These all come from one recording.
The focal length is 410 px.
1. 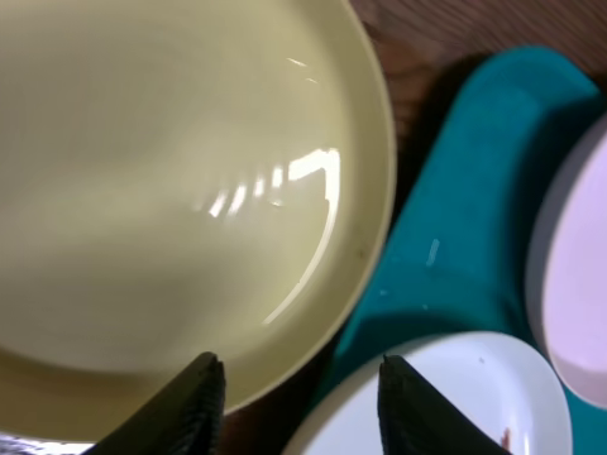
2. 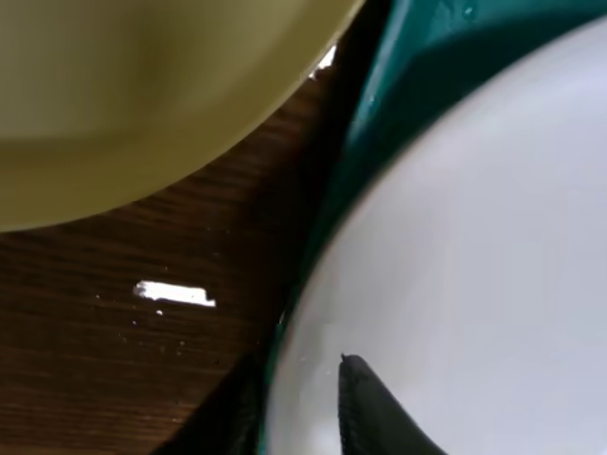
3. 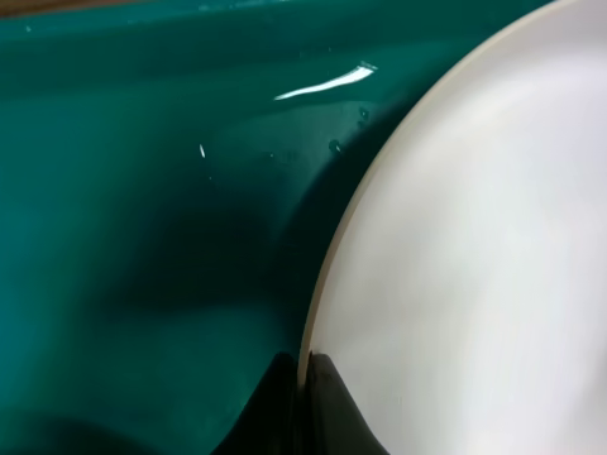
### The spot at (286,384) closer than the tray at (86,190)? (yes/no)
Yes.

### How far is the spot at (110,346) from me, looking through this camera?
12.1 cm.

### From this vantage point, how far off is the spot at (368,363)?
10.8 cm.

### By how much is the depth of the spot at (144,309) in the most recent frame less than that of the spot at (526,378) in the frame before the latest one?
2.7 cm.

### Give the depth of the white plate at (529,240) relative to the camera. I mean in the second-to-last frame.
12.5 cm.

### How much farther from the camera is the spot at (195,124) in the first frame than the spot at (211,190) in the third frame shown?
3.4 cm.

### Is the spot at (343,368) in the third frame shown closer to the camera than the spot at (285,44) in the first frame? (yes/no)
Yes.

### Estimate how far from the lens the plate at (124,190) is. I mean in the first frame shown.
14.8 cm.

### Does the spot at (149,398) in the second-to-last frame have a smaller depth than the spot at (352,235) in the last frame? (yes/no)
No.

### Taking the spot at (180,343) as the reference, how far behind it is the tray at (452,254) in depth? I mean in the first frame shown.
3.9 cm.

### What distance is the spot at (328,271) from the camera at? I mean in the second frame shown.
11.2 cm.

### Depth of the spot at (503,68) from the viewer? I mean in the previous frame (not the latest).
10.5 cm.

